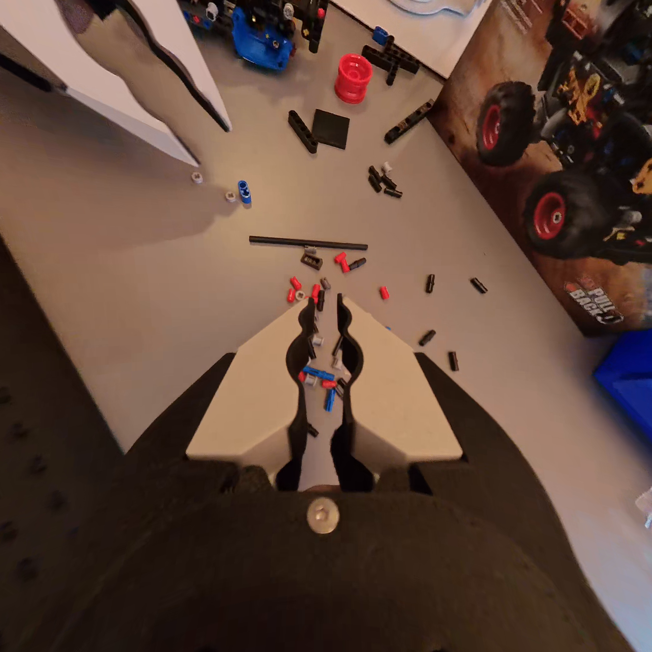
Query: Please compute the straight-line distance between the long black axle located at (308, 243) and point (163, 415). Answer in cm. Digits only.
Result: 17.3
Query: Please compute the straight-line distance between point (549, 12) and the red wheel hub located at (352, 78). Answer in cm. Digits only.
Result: 14.2
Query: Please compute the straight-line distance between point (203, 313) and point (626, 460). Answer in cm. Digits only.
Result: 36.7
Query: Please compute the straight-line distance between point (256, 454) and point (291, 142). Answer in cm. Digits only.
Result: 25.8
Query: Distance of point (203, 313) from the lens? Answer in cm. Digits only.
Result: 19.7
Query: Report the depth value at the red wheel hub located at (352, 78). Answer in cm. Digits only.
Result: 24.9
